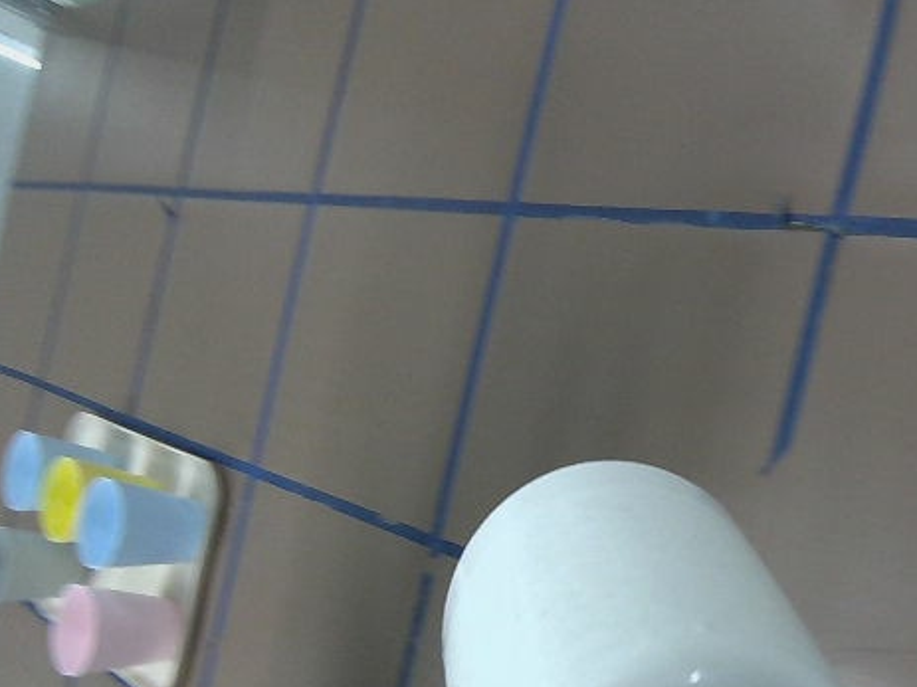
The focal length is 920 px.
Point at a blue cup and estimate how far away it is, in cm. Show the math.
Pixel: (131, 523)
Opposite edges: (133, 565), (150, 489)
Apparent size = √((150 − 133)² + (565 − 489)²) = 78 px
True size ≈ 6.6 cm
Distance from the camera = focal length × true size / apparent size = 920 × 6.6 / 78 = 77.8 cm
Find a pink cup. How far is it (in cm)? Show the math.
Pixel: (103, 628)
Opposite edges: (50, 630), (181, 630)
Apparent size = 181 − 50 = 131 px
True size ≈ 11.3 cm
Distance from the camera = focal length × true size / apparent size = 920 × 11.3 / 131 = 79.4 cm
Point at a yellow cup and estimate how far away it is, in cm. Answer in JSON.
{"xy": [68, 476], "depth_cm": 84.6}
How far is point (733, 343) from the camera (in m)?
0.55
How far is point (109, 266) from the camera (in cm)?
109.7
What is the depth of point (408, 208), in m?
0.76
